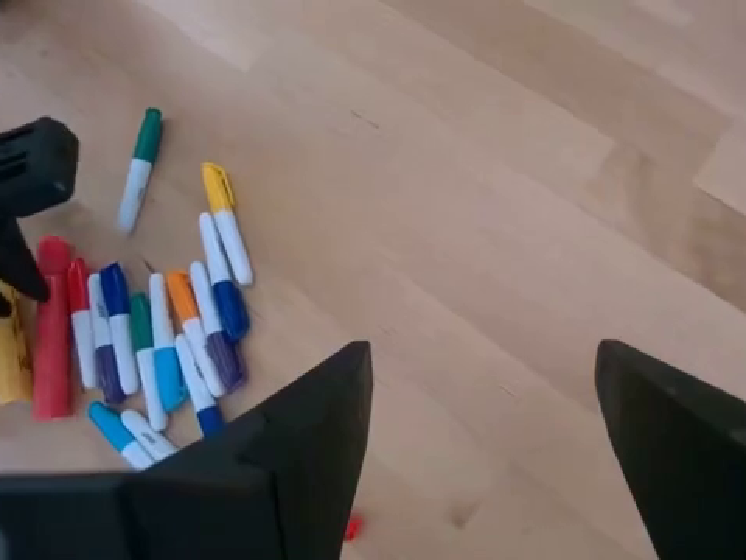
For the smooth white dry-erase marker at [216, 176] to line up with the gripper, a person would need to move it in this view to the right.
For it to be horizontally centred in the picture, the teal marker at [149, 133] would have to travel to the right.
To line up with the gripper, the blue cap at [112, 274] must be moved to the right in this image.
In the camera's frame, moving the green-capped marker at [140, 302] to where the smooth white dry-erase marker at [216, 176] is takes 0.046 metres to the right, 0.083 metres up and 0.008 metres forward.
